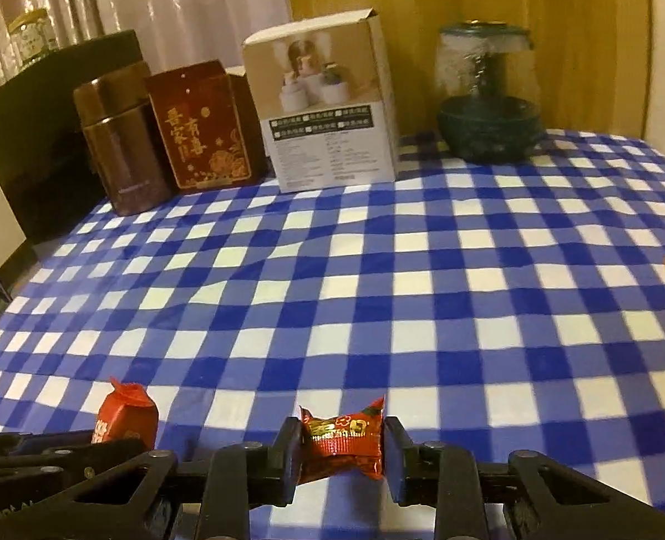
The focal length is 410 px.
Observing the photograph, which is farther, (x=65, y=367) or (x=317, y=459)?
(x=65, y=367)

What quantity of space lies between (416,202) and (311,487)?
0.291 meters

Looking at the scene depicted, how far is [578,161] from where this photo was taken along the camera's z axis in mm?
440

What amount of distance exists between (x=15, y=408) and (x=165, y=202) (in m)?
0.337

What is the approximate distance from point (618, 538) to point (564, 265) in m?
0.282

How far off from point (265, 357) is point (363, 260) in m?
0.118

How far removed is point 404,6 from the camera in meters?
0.449

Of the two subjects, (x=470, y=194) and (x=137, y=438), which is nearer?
(x=137, y=438)

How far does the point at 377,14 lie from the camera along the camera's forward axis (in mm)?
457

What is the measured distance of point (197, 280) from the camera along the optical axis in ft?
1.177

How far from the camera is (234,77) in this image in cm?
44.0

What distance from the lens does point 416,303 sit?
28.4 centimetres

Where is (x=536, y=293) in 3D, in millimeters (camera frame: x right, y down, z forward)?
(144, 13, 269)

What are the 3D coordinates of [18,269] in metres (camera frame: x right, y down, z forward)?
(-1.112, -0.045, 1.168)

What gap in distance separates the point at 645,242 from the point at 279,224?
352 mm

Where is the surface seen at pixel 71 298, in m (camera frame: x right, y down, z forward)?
(-0.278, 0.021, 0.379)

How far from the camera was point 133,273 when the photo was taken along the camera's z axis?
1.283 ft

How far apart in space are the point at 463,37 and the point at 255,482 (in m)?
0.446

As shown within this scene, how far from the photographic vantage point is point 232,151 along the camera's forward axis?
0.485m

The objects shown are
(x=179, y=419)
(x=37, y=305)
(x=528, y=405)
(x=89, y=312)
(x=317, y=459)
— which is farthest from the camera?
(x=37, y=305)

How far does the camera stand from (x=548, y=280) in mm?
279

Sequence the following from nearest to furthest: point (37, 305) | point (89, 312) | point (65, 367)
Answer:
point (65, 367) < point (89, 312) < point (37, 305)

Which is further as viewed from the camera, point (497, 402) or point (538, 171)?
point (538, 171)
